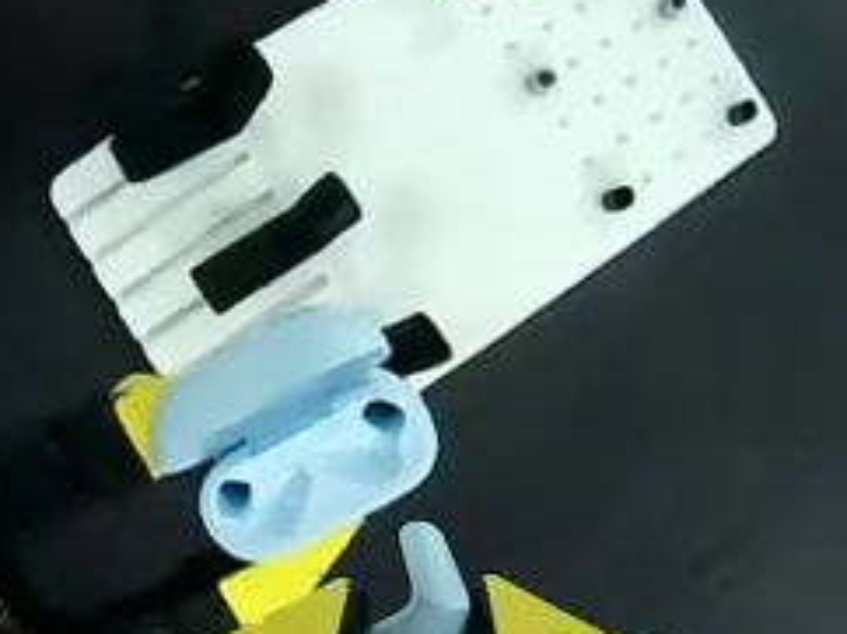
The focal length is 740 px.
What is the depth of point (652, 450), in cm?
32.7
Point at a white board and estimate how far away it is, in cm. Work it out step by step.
Position in the image: (411, 96)
Endpoints: (316, 13), (519, 324)
Apparent size = √((519 - 316)² + (324 - 13)²) = 371 px
Physical size ≈ 15.7 cm
Distance from the camera = focal length × physical size / apparent size = 740 × 15.7 / 371 = 31.3 cm
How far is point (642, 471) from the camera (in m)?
0.326
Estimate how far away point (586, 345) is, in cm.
32.0
